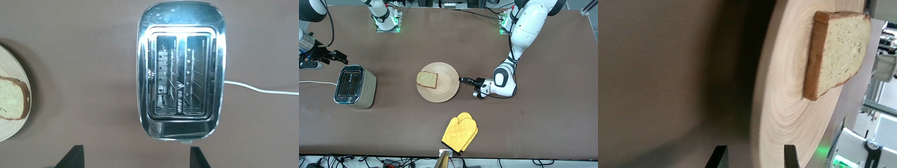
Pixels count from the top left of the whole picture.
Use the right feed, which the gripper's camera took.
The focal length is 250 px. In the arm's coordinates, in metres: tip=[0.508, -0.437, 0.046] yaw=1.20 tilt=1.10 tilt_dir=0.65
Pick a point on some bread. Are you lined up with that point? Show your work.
Bread: pixel (836, 54)
Going straight down, the gripper lands at: (702, 131)
Gap right in the image: about 0.190 m
Gap up in the image: about -0.015 m, ignoring height (the point only appears above the landing spot because of the viewpoint)
Image right, in the arm's axes = (cos(yaw), sin(yaw)) = (cos(1.20), sin(1.20)) = (0.362, 0.932)
Image up, in the arm's axes = (-sin(yaw), cos(yaw)) = (-0.932, 0.362)
Move = gap right * image right + gap up * image up = 0.190 * (0.362, 0.932) + (-0.015) * (-0.932, 0.362) = (0.083, 0.172) m
Goal = tip + move = (0.508, -0.437) + (0.083, 0.172) = (0.591, -0.265) m
Distance to move = sqrt(0.083^2 + 0.172^2) = 0.191 m
Lined up (within 0.02 m)? 0.191 >= 0.02, so no
